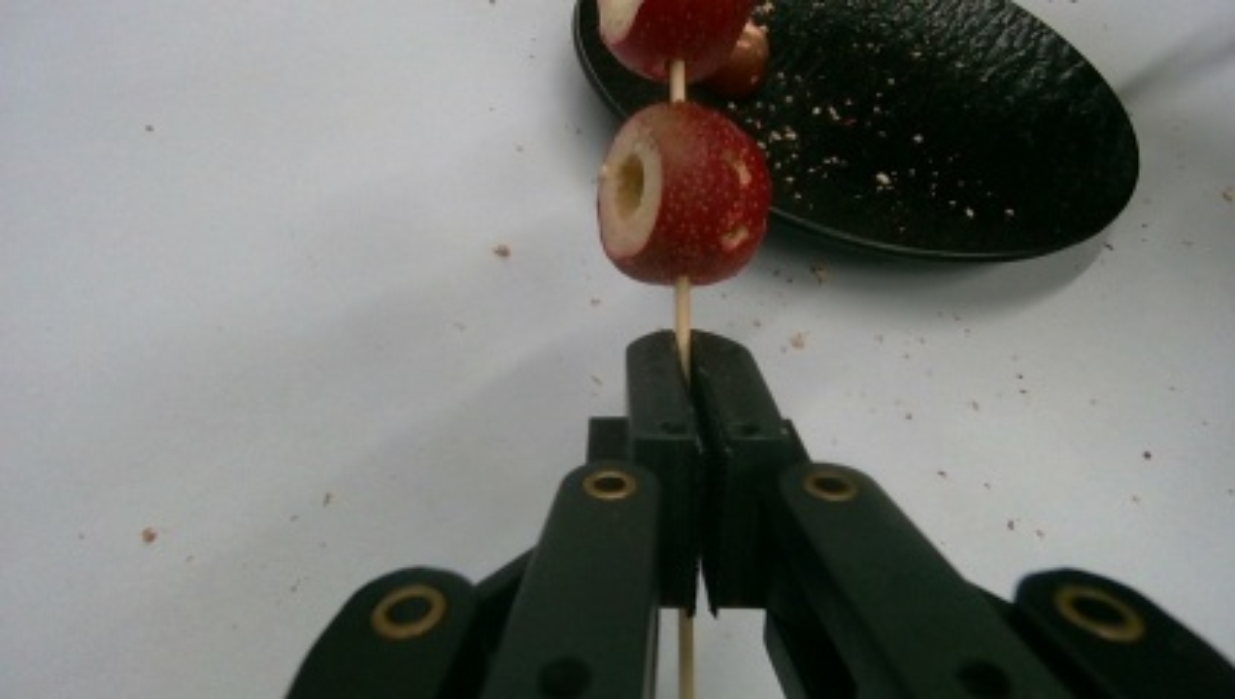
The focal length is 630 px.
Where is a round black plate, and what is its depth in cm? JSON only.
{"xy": [936, 123], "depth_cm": 23.9}
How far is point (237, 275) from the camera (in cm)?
17.1
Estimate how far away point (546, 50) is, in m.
0.250
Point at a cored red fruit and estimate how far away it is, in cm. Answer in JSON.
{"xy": [683, 199], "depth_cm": 9.0}
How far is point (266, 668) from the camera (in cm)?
12.0
